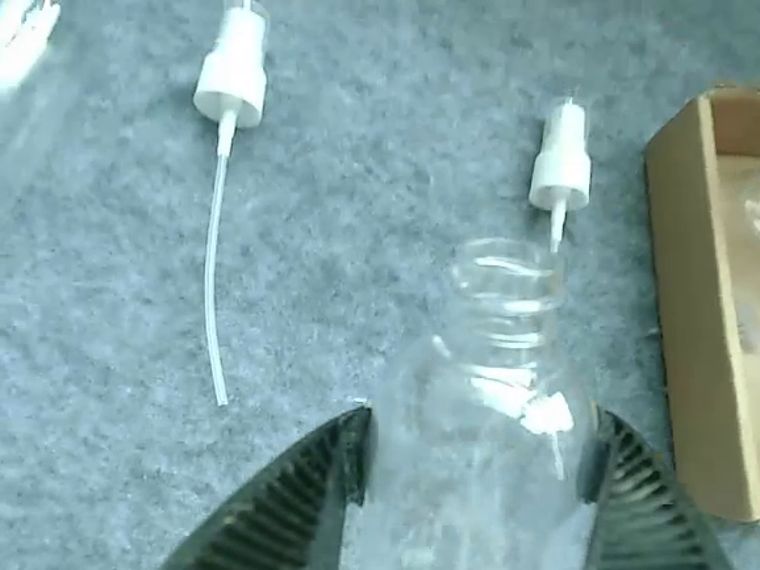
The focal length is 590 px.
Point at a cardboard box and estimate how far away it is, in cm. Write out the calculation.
Location: (683, 263)
Edge pixels: (743, 87), (743, 522)
Size in pixels = 522 - 87 = 435 px
Actual size ≈ 15.6 cm
Depth = focal length × actual size / size in pixels = 590 × 15.6 / 435 = 21.2 cm
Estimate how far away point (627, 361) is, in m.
0.24
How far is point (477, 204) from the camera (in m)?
0.24
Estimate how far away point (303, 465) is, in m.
0.11
